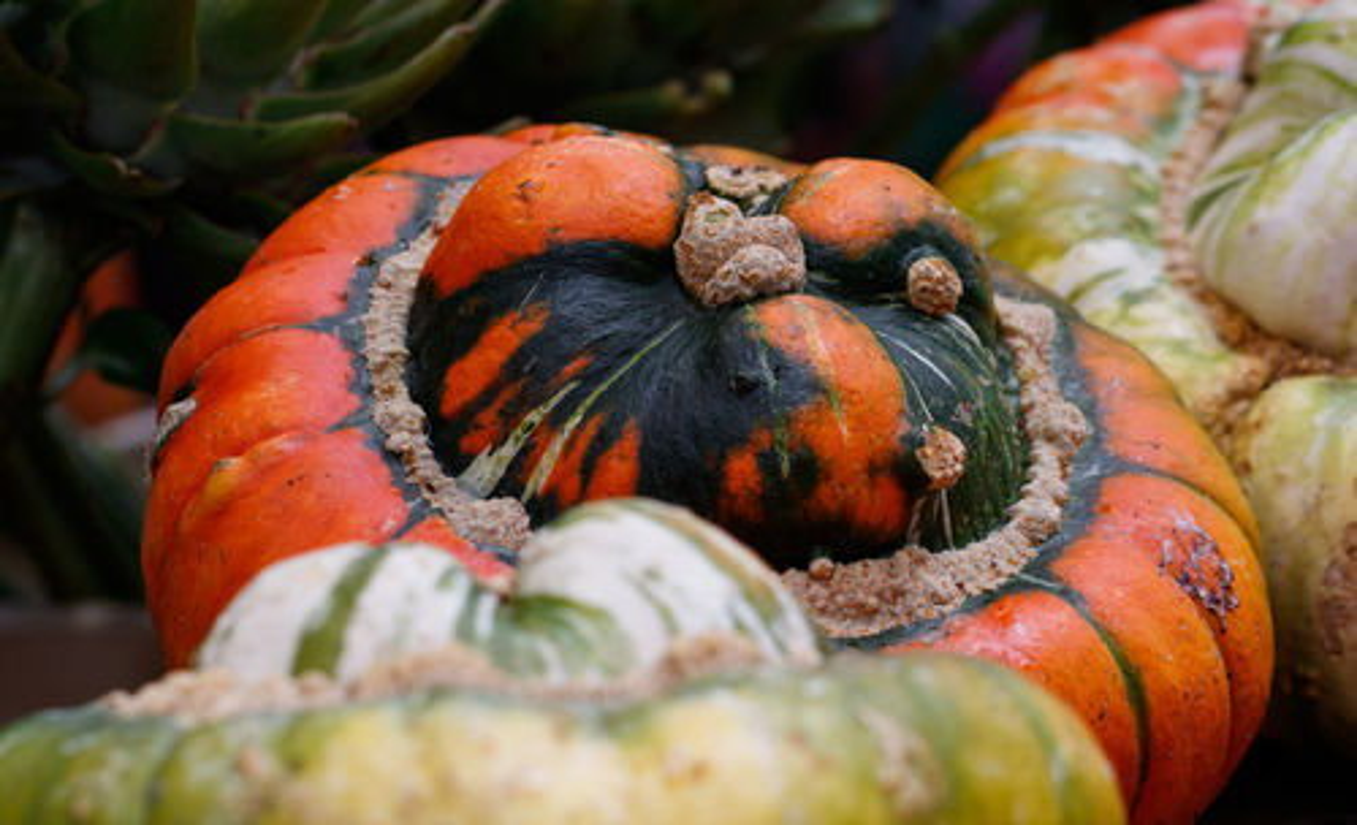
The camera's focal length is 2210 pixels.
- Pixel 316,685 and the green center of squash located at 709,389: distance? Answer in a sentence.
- The green center of squash located at 709,389 lies at a distance from pixel 316,685 of about 11.6 centimetres.
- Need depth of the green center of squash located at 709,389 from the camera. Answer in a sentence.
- The distance from the camera to the green center of squash located at 709,389 is 42.4 centimetres.
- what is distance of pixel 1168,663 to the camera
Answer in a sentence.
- The distance from the camera to pixel 1168,663 is 43.1 centimetres.
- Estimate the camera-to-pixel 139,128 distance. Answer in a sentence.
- The distance from the camera to pixel 139,128 is 53.1 centimetres.
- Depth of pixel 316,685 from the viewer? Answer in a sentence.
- Pixel 316,685 appears at a camera distance of 33.7 centimetres.
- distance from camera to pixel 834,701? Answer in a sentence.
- The z-distance from the camera to pixel 834,701 is 33.2 centimetres.
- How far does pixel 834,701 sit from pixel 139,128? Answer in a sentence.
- The 3D distance between pixel 139,128 and pixel 834,701 comes to 27.5 centimetres.
